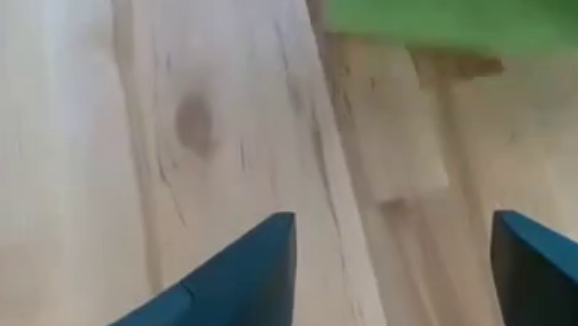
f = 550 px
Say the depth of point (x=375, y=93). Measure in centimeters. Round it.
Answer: 27
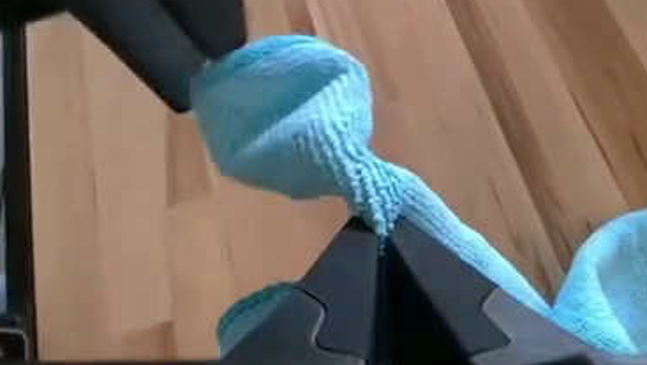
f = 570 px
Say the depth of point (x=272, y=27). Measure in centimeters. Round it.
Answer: 40
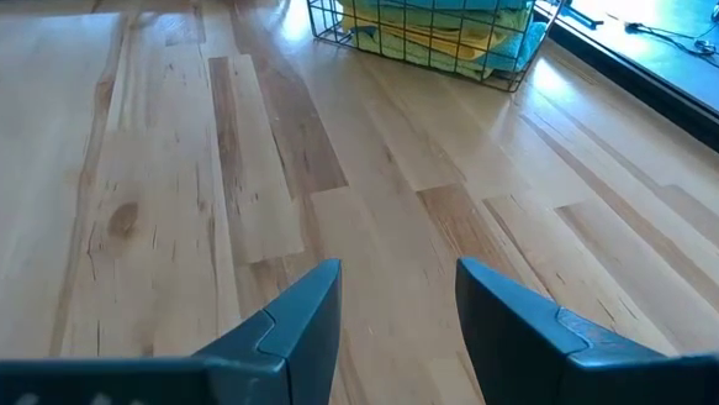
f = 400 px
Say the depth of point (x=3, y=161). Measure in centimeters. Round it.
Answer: 30
